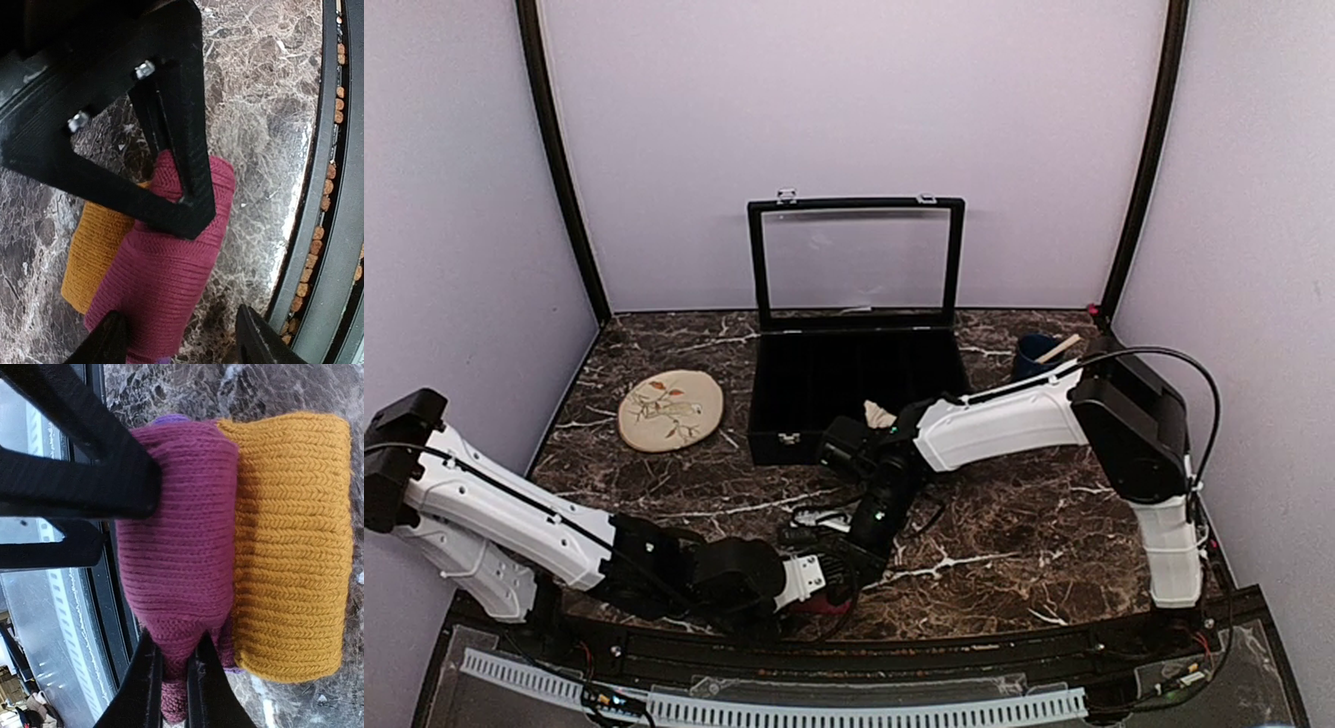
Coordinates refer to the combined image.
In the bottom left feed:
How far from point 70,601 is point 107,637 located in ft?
0.150

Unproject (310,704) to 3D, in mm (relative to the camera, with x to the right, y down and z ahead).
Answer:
(48, 59, 76)

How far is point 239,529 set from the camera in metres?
0.070

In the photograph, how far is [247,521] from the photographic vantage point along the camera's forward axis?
69mm

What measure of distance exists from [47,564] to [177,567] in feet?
0.178

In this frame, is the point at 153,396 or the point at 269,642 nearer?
the point at 269,642

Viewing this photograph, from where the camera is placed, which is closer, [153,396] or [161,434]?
[161,434]

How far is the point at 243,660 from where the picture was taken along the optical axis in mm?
72

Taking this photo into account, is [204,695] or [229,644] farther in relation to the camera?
[229,644]

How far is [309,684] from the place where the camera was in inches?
2.98

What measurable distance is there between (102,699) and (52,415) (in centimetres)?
23.3

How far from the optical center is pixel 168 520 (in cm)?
6.1

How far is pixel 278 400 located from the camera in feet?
0.214

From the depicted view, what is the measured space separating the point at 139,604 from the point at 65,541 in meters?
0.046

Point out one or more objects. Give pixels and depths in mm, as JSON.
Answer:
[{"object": "maroon sock", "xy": [181, 554], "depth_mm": 62}]

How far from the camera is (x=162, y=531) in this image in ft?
0.204

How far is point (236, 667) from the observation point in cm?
7.7

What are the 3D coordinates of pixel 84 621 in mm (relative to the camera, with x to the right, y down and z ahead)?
(-74, 57, 183)
